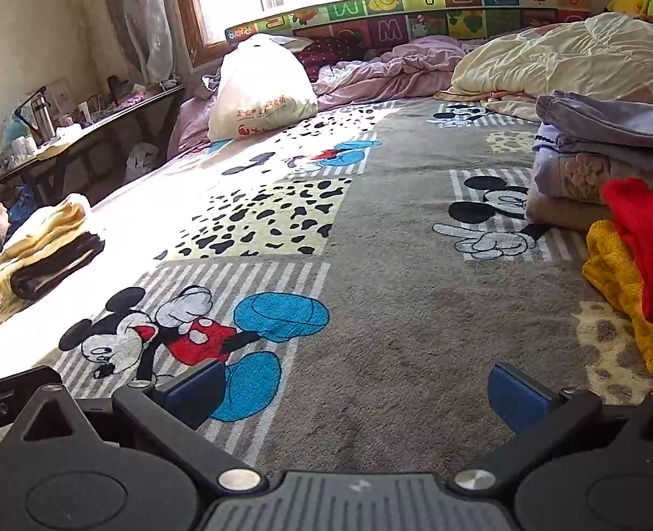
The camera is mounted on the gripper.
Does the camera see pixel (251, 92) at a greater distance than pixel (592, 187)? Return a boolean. true
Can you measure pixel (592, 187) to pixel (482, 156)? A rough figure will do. 0.3 m
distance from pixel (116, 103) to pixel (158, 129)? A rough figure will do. 0.4 m
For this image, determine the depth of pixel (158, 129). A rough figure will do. 2.1 m
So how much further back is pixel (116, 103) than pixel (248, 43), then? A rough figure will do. 0.4 m
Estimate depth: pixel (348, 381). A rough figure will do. 0.3 m
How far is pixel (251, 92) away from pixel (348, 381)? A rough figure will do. 1.2 m
